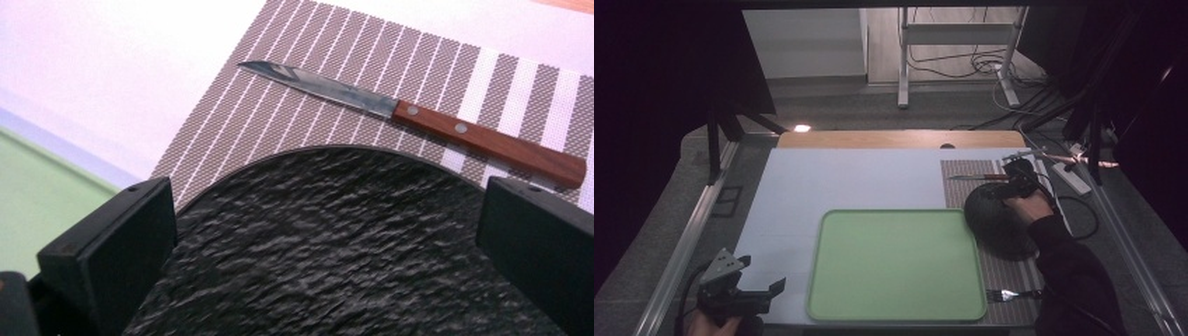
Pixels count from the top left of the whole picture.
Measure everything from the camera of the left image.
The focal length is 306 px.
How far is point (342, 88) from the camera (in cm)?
18.9
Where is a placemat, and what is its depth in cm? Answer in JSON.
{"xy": [231, 119], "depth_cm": 19.3}
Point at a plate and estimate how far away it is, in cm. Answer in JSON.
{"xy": [329, 245], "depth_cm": 14.4}
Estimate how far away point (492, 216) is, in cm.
8.4
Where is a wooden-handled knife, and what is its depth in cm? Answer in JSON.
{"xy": [420, 119], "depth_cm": 16.8}
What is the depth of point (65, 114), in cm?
20.8
